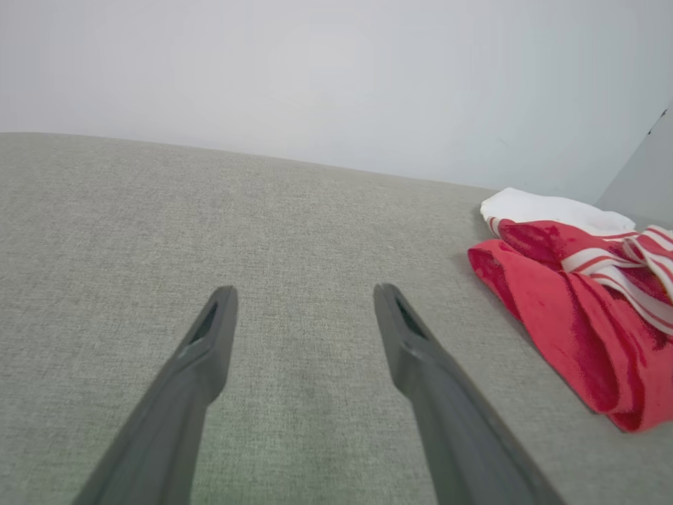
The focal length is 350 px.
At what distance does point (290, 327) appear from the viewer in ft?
0.632

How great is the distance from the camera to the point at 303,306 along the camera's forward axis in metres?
0.206

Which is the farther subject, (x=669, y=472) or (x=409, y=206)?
(x=409, y=206)

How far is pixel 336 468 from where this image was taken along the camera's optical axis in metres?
0.148

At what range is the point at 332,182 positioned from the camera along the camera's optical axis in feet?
1.151

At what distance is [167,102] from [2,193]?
0.990ft

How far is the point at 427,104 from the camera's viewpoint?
541 mm

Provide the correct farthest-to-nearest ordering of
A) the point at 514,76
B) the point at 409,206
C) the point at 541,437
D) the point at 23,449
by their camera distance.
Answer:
1. the point at 514,76
2. the point at 409,206
3. the point at 541,437
4. the point at 23,449

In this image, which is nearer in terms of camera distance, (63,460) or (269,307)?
(63,460)

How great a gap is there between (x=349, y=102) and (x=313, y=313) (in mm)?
413

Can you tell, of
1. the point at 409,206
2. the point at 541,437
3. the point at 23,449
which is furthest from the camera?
the point at 409,206

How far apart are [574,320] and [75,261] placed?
1.022 ft

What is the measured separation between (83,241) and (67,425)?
4.83 inches

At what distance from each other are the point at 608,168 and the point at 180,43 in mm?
764

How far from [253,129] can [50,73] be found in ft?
0.952

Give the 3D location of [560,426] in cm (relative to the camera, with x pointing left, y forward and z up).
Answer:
(-11.5, 18.6, -9.0)

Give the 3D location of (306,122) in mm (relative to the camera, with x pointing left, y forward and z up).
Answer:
(48, 530, 203)

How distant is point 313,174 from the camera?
356 mm

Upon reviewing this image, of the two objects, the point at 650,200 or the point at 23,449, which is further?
the point at 650,200

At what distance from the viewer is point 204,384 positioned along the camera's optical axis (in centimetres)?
7.6

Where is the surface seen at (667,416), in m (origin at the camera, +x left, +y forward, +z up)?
(-0.180, 0.194, -0.089)

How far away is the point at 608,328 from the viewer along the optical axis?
0.212 metres

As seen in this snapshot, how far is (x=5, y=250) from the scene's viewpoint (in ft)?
0.634
